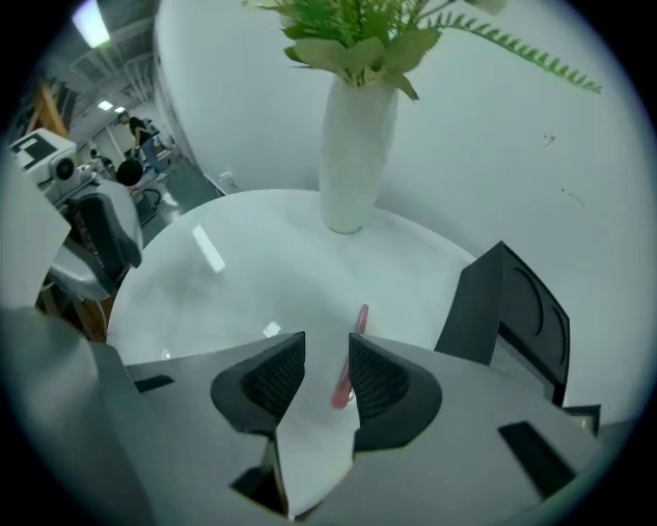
Along the camera's viewing axis, the pink makeup pencil located at x=360, y=319 is 161 millimetres out.
The camera is separated from pixel x=201, y=315 by 156 millimetres.
Comparing pixel x=347, y=218 and pixel x=320, y=233, the more distant object is pixel x=320, y=233.
Pixel x=446, y=339 appears at a camera distance of 137 millimetres.
The distance from the camera to pixel x=306, y=315 comes out to 166 millimetres.
The distance from the camera to pixel x=345, y=361 comes out to 144 millimetres.
A string stretched from the pink makeup pencil located at x=360, y=319 to pixel x=201, y=315 would measure 189 millimetres.
The depth of pixel x=327, y=384 is 132 millimetres.
